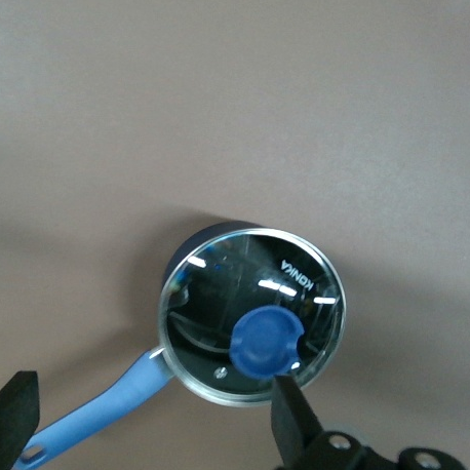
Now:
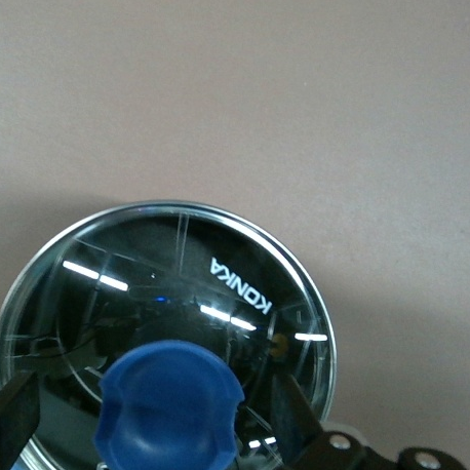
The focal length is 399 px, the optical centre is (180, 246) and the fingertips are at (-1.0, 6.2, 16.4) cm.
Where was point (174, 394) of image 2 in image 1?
[268, 331]
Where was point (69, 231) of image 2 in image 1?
[201, 246]
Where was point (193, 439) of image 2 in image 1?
[277, 352]
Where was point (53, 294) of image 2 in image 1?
[190, 282]
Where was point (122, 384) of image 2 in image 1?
[244, 328]
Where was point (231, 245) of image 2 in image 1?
[291, 253]
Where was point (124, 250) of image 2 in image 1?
[231, 256]
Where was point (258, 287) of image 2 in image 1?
[306, 275]
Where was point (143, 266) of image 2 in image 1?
[241, 264]
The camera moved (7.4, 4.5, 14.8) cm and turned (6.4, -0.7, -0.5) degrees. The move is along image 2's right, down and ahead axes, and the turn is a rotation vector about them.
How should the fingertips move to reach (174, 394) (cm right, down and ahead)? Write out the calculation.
Match in image 1: (268, 331)
Lens distortion: small
Without the rotation = (268, 331) rotated by (-6.4, 0.7, 0.5) degrees = (275, 380)
Disparity in x = 275 - 174 = 101 px
Pixels from centre = 275 - 180 = 95 px
Depth = (focal length · move right - pixels from centre · move ahead) / disparity = (399 · 7.4 - 95 · 14.8) / 101 = (2952.6 - 1406) / 101 = 1546.6 / 101 = 15.3 cm
Right of the camera = (x - centre x) · depth / focal length = (174 - 180) · 15.3 / 399 = -0.2 cm
Down from the camera = (y - centre y) · depth / focal length = (394 - 246) · 15.3 / 399 = 5.7 cm
From the fingertips = (right, down, depth) - fingertips = (-0.2, 5.7, 15.3) - (-1.0, 6.2, 16.4) = (0.8, -0.5, -1.1) cm
Would the fingertips close on that exact spot? yes
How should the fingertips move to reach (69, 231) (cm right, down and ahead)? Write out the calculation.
Match in image 1: (201, 246)
Lens distortion: small
Without the rotation = (201, 246) rotated by (-6.4, 0.7, 0.5) degrees = (206, 291)
Disparity in x = 206 - 69 = 137 px
Pixels from centre = 206 - 180 = 26 px
Depth = (focal length · move right - pixels from centre · move ahead) / disparity = (399 · 7.4 - 26 · 14.8) / 137 = (2952.6 - 384.8) / 137 = 2567.8 / 137 = 18.7 cm
Right of the camera = (x - centre x) · depth / focal length = (69 - 180) · 18.7 / 399 = -5.2 cm
Down from the camera = (y - centre y) · depth / focal length = (231 - 246) · 18.7 / 399 = -0.7 cm
From the fingertips = (right, down, depth) - fingertips = (-5.2, -0.7, 18.7) - (-1.0, 6.2, 16.4) = (-4.2, -6.9, 2.3) cm
Would the fingertips close on that exact spot? no
